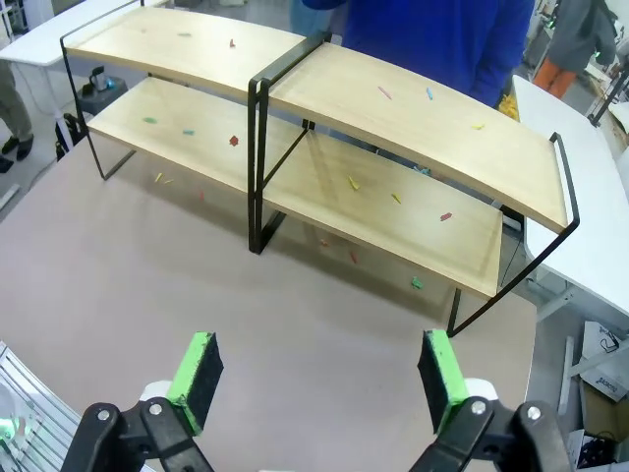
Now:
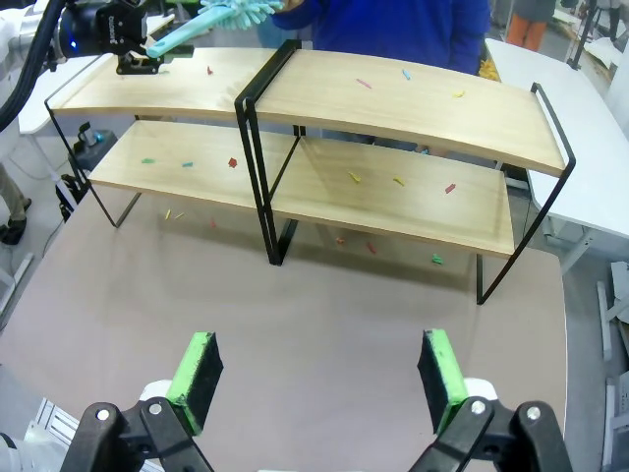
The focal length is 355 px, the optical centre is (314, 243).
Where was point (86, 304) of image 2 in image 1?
[59, 251]
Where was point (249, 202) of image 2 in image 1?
[241, 184]
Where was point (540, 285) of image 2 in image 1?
[512, 331]
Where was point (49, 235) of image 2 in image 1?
[39, 171]
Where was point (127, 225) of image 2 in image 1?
[115, 180]
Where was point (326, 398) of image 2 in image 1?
[276, 398]
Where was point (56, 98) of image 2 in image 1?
[72, 38]
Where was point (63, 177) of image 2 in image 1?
[65, 116]
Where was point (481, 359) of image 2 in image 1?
hidden
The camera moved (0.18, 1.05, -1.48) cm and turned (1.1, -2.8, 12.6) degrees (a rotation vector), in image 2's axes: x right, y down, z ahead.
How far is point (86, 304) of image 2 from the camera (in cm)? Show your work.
In image 1: (59, 251)
Lens distortion: too large to triangulate
Depth ≈ 63.2 cm
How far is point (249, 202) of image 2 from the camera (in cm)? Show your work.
In image 1: (241, 184)
Lens distortion: small
Corrected for the turn = (241, 184) rotated by (-1.1, 2.8, -12.6) degrees = (249, 207)
Disparity in y = 207 − 202 = 5 px, too small to triangulate
Depth ≈ 56.5 cm
